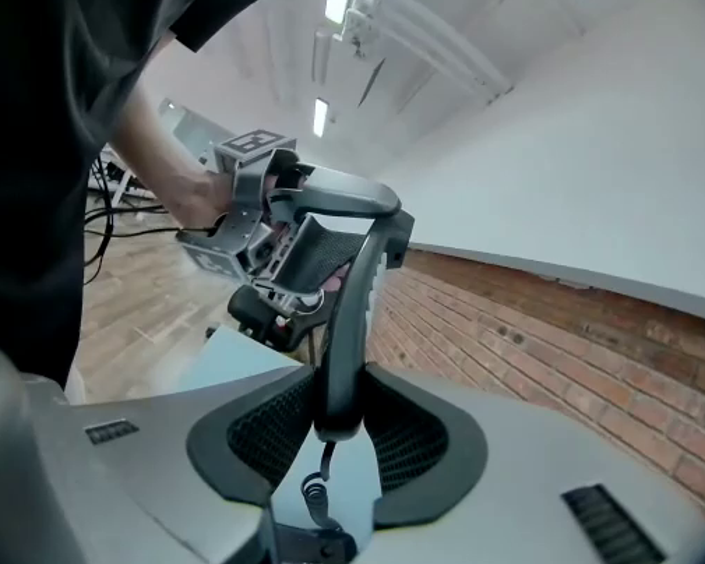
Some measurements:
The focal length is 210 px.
Query: The spot at pixel (380, 134) to the spot at pixel (413, 240), how far?
(A) 1.1 metres (B) 0.6 metres (C) 2.1 metres
Result: C
Query: how far away is the spot at pixel (217, 334) from the camera in this shot
(A) 0.5 metres (B) 0.2 metres (C) 1.1 metres
Result: A
Query: Which of the spot at pixel (380, 134) and the spot at pixel (413, 240) is at the greater distance from the camera?
(A) the spot at pixel (380, 134) (B) the spot at pixel (413, 240)
Result: A
Query: Guess how far the spot at pixel (325, 429) is from the lens. Use m.
Result: 0.1 metres.
Query: Is the spot at pixel (233, 342) out past 1 metre from the camera?
(A) No (B) Yes
Result: A
Query: Let me know the depth of the spot at pixel (295, 325).
(A) 0.8 metres (B) 1.5 metres (C) 2.8 metres
Result: B
Query: How far is the spot at pixel (419, 254) from where the picture was taken?
(A) 1.4 metres (B) 2.3 metres (C) 3.8 metres
Result: A
